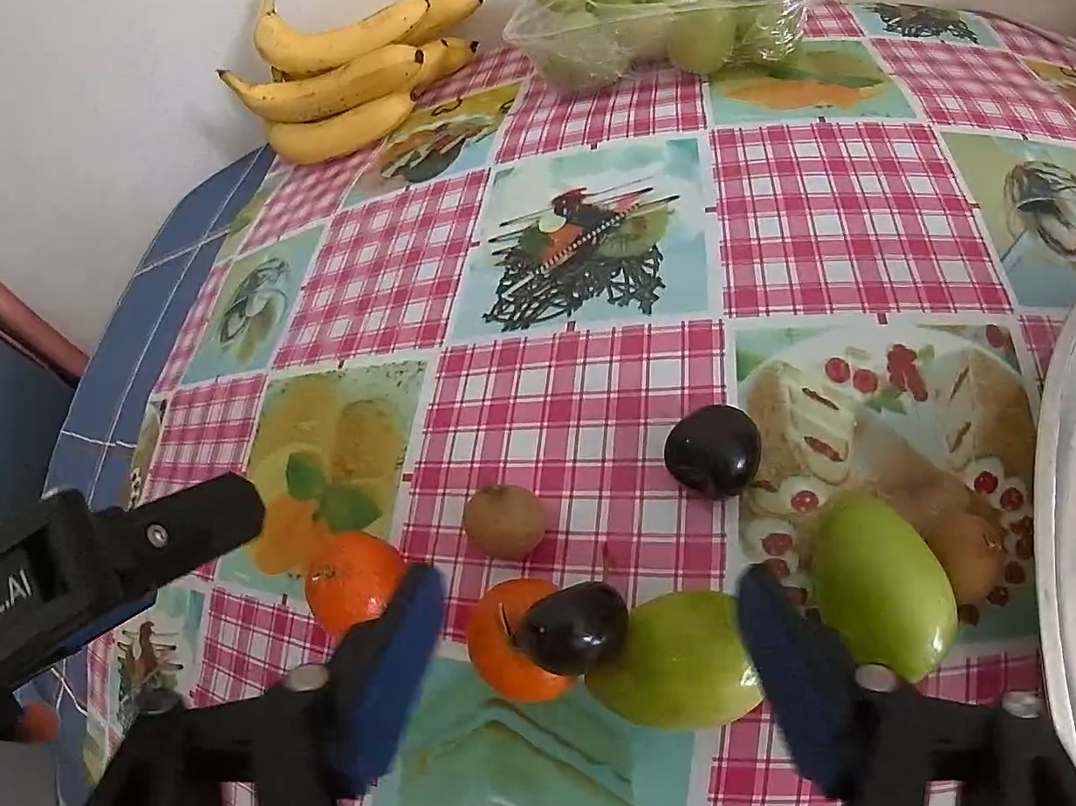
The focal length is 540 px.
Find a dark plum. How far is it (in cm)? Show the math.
Location: (716, 443)
Edges: (671, 430), (758, 467)
Span in pixels = sqrt((758 - 671)^2 + (467 - 430)^2) = 95 px
Physical span ≈ 2.9 cm
Depth = focal length * physical span / span in pixels = 540 * 2.9 / 95 = 16.5 cm
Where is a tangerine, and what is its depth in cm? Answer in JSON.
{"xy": [352, 573], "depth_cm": 16.5}
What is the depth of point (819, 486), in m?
0.162
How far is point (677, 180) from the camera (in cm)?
23.6
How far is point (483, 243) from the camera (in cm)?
25.7
